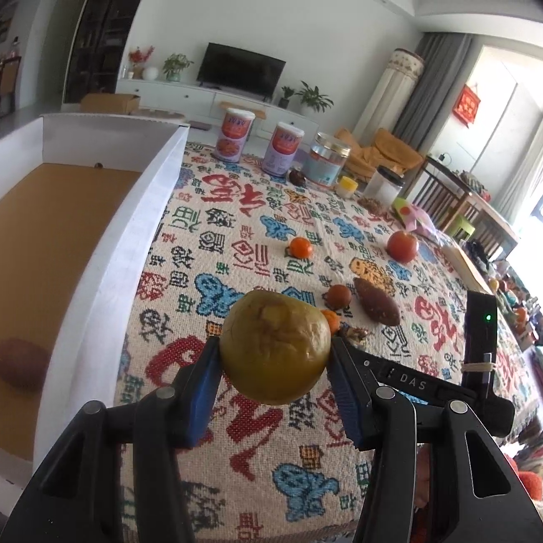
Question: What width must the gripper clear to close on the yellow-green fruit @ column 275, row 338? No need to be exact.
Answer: 0.05 m

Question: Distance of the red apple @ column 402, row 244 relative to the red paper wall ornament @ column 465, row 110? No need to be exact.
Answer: 2.56 m

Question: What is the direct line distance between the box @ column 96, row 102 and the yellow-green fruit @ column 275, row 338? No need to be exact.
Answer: 3.03 m

